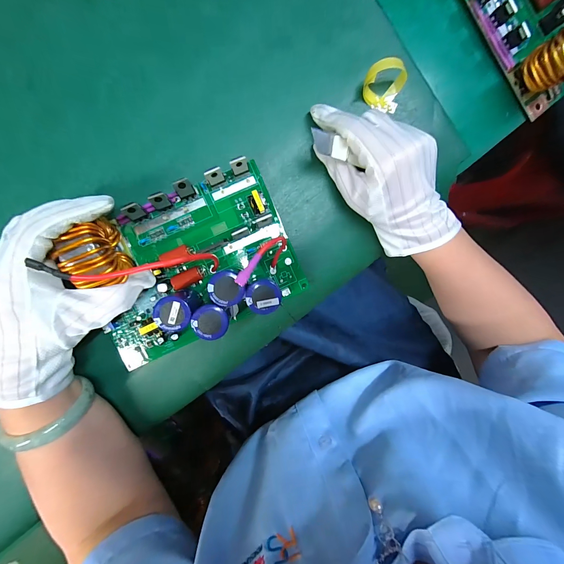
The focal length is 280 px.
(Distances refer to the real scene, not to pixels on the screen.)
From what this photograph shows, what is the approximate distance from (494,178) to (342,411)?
31.63 inches

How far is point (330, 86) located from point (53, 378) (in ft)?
1.181

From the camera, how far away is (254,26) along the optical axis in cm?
25.5

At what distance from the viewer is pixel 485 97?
0.285 m

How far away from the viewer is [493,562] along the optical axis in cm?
14.4

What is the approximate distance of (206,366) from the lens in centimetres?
29.2

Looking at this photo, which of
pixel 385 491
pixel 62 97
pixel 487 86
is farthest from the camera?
pixel 487 86

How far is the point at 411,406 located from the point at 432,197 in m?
0.194

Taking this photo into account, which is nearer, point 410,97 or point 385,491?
point 385,491

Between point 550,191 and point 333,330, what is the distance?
664mm

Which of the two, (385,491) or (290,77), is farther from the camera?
(290,77)

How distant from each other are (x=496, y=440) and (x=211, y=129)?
34.9 centimetres

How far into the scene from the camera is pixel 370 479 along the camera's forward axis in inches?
8.76

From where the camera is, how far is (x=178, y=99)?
9.88 inches

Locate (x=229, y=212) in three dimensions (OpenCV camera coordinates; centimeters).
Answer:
(-5.1, -6.8, 26.9)

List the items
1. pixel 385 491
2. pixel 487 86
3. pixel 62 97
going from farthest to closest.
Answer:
pixel 487 86
pixel 62 97
pixel 385 491

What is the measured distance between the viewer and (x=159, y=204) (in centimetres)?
24.8

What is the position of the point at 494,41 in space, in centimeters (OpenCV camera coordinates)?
(20.7, -23.5, 26.9)

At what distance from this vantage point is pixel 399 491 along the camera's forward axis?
0.197 meters

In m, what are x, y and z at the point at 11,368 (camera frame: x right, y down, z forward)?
(-0.202, 0.065, 0.206)

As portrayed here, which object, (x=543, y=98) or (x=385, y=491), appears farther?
(x=543, y=98)

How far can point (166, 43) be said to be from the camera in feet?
0.791

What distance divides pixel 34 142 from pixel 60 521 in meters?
0.339
